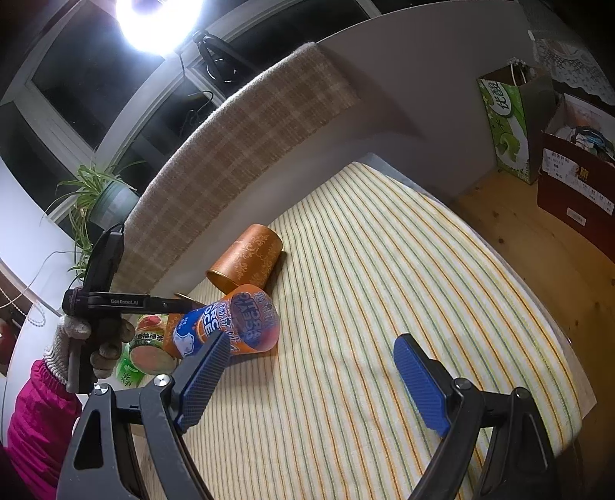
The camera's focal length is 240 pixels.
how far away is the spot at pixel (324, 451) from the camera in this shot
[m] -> About 0.136 metres
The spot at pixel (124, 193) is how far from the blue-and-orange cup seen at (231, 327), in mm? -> About 539 millimetres
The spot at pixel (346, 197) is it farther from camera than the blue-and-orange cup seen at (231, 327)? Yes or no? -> Yes
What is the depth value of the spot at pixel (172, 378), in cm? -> About 7.1 centimetres
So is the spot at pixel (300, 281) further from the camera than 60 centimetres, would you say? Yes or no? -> No
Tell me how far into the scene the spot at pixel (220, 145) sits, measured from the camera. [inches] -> About 12.3 inches
